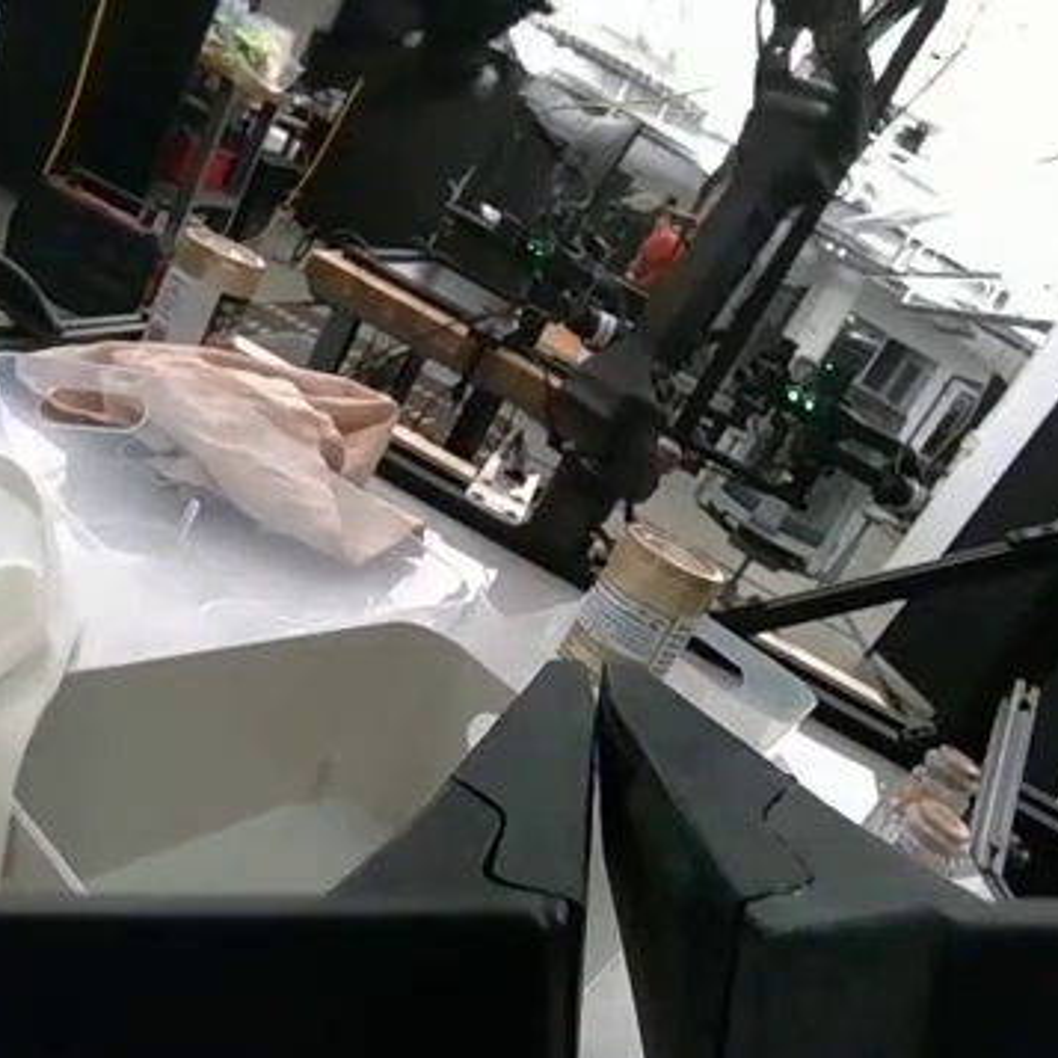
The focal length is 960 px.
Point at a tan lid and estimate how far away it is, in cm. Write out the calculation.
Position in the image: (214, 256)
Opposite edges: (176, 240), (258, 282)
Apparent span = sqrt((258 - 176)**2 + (282 - 240)**2) = 92 px
Actual span ~ 5.9 cm
Depth = focal length * actual span / apparent span = 960 * 5.9 / 92 = 61.6 cm
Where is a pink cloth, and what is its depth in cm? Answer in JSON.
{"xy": [280, 428], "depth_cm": 56.4}
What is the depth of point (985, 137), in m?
4.128
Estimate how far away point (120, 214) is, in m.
3.479
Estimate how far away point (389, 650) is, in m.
0.355
